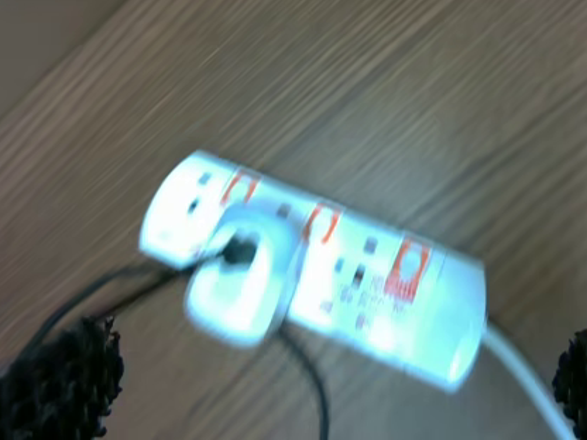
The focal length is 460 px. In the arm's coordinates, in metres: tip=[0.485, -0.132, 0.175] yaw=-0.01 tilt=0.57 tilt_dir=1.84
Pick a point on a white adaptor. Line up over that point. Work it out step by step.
White adaptor: pixel (349, 277)
Where the gripper would land: (400, 283)
Gap right in the image ≈ -0.027 m
Gap up in the image ≈ 0.003 m
Image right, in the arm's axes = (cos(yaw), sin(yaw)) = (cos(-0.01), sin(-0.01)) = (1.000, -0.010)
Image up, in the arm's axes = (-sin(yaw), cos(yaw)) = (0.010, 1.000)
Move = gap right · image right + gap up · image up = -0.027 · (1.000, -0.010) + 0.003 · (0.010, 1.000) = (-0.027, 0.003) m
Goal = tip + move = (0.485, -0.132) + (-0.027, 0.003) = (0.458, -0.129) m
Length of the move = √((-0.027)² + 0.003²) = 0.027 m
Lined up to begin with (within 0.02 m)? 0.027 ≥ 0.02, so no
